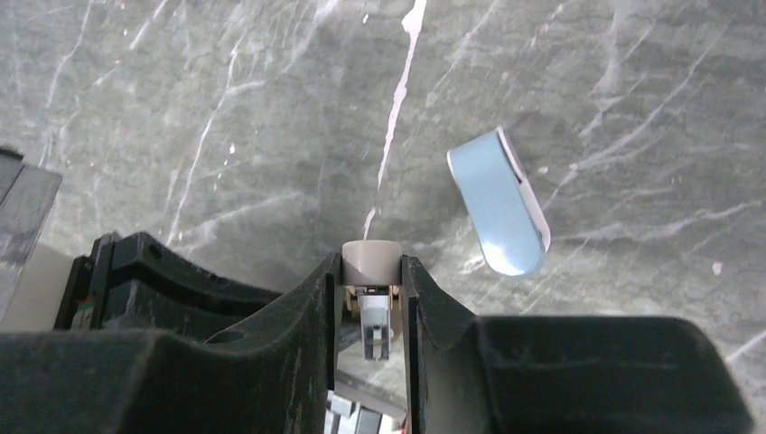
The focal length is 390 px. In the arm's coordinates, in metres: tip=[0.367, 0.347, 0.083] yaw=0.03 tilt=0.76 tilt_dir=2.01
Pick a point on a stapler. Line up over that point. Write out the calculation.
Stapler: at (511, 228)
Where the gripper would land: (375, 264)
Gap right in the image ≈ 0.047 m
Gap up in the image ≈ 0.013 m
Image right, in the arm's axes = (cos(yaw), sin(yaw)) = (cos(0.03), sin(0.03)) = (1.000, 0.030)
Image up, in the arm's axes = (-sin(yaw), cos(yaw)) = (-0.030, 1.000)
Move = gap right × image right + gap up × image up = 0.047 × (1.000, 0.030) + 0.013 × (-0.030, 1.000) = (0.047, 0.014) m
New position = tip + move = (0.367, 0.347) + (0.047, 0.014) = (0.414, 0.361) m
Length of the move = √(0.047² + 0.014²) = 0.049 m
Lined up already (within 0.02 m)? 0.049 ≥ 0.02, so no
